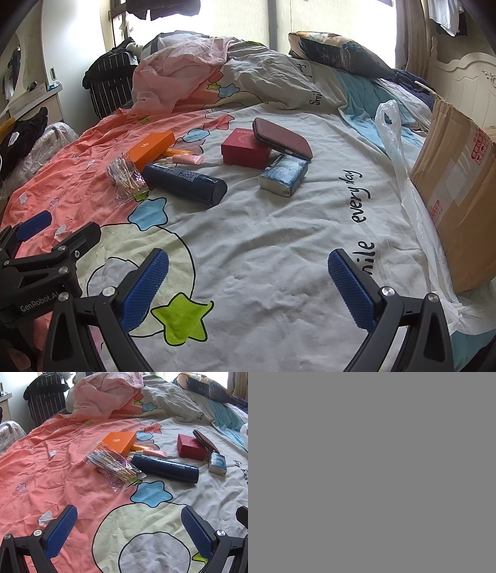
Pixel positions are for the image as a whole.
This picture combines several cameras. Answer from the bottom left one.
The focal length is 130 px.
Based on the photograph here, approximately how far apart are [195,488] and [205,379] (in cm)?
67.9

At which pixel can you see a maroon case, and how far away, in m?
[205,440], 0.252 m

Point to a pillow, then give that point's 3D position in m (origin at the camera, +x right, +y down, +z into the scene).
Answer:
(201, 386), at (0.419, -0.473, 0.466)

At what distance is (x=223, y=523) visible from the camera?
14.9 cm

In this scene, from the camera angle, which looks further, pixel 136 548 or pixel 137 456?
pixel 137 456

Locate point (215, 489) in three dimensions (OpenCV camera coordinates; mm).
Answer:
(183, 34, 203)

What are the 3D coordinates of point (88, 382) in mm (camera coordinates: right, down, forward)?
(-161, -395, 440)

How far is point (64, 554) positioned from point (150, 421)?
494 millimetres

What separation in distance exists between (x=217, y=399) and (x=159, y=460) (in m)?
0.692

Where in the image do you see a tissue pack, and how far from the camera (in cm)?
(218,464), 22.5 cm

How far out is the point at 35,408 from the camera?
26.50 inches

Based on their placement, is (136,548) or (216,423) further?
(216,423)

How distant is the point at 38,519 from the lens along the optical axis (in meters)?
0.169

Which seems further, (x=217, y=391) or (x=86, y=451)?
(x=217, y=391)

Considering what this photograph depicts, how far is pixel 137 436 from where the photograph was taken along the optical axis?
370 millimetres

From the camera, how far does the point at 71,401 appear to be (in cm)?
57.9

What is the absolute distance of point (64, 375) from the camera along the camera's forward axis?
674mm

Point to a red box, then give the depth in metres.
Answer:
(190,450), 0.269 metres

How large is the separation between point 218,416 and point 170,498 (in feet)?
1.964

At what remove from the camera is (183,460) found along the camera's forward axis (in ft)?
0.888

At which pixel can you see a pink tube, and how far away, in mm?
(154, 453), 288 mm

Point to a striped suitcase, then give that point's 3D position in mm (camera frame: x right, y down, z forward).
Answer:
(46,396), at (-560, -536, 646)

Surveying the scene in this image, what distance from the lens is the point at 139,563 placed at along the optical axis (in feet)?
0.423
